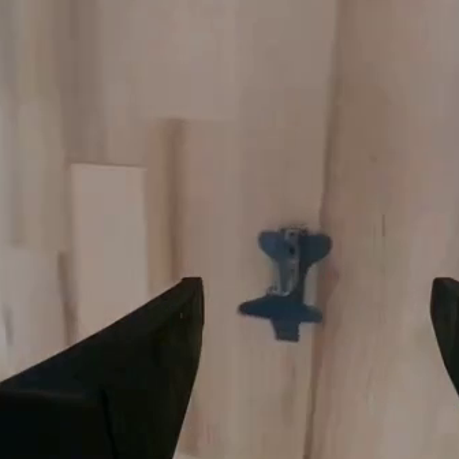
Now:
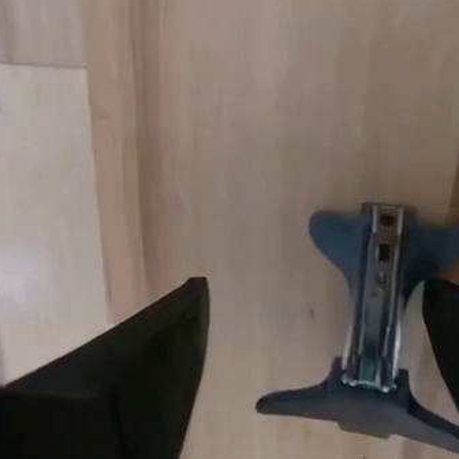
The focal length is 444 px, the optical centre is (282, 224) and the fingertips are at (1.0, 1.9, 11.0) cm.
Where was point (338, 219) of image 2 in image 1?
[270, 233]
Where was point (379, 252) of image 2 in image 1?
[289, 250]
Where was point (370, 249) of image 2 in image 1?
[285, 249]
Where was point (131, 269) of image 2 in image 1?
[163, 274]
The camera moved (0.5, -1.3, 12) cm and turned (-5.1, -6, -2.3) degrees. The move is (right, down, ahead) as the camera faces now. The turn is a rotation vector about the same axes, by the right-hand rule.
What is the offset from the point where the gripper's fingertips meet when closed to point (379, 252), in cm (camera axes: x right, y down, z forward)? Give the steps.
Match in image 1: (289, 250)
Lens distortion: small
With the camera's turn undone = (289, 250) rotated by (5.1, 6, 2.3) degrees = (335, 212)
Shift in x = 335 - 379 = -44 px
Pixels from centre = 335 - 282 = 53 px
Depth = (focal length * move right - pixels from centre * move ahead) / shift = (444 * 0.5 - 53 * 12) / (-44) = (222 - 636) / (-44) = -414 / (-44) = 9.4 cm
Right of the camera = (x - centre x) * depth / focal length = (379 - 282) * 9.4 / 444 = 2.1 cm
Down from the camera = (y - centre y) * depth / focal length = (252 - 224) * 9.4 / 444 = 0.6 cm
Offset = (right, down, depth) - fingertips = (2.1, 0.6, 9.4) - (1.0, 1.9, 11.0) = (1.1, -1.3, -1.6) cm
Between the fingers? maybe
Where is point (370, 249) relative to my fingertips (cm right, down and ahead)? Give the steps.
Match in image 1: (285, 249)
Lens distortion: small
With the camera's turn undone = (285, 249) rotated by (5.1, 6, 2.3) degrees = (331, 210)
Shift in x = 331 - 370 = -39 px
Pixels from centre = 331 - 282 = 49 px
Depth = (focal length * move right - pixels from centre * move ahead) / shift = (444 * 0.5 - 49 * 12) / (-39) = (222 - 588) / (-39) = -366 / (-39) = 9.4 cm
Right of the camera = (x - centre x) * depth / focal length = (370 - 282) * 9.4 / 444 = 1.9 cm
Down from the camera = (y - centre y) * depth / focal length = (249 - 224) * 9.4 / 444 = 0.5 cm
Offset = (right, down, depth) - fingertips = (1.9, 0.5, 9.4) - (1.0, 1.9, 11.0) = (0.9, -1.4, -1.6) cm
Between the fingers? no
